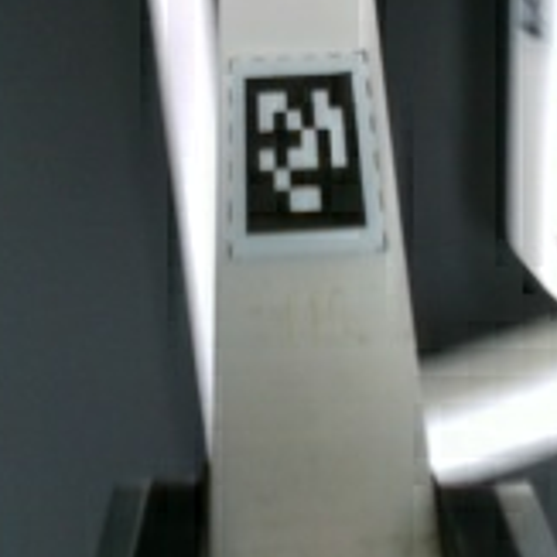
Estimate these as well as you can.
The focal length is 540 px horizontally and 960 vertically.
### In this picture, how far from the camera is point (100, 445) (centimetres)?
27.3 cm

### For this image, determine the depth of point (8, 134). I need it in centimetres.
24.7 cm

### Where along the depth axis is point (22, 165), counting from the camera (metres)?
0.250 m

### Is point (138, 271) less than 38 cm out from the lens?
yes

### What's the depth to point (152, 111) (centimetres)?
24.6 cm

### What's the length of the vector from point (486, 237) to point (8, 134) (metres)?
0.225 m

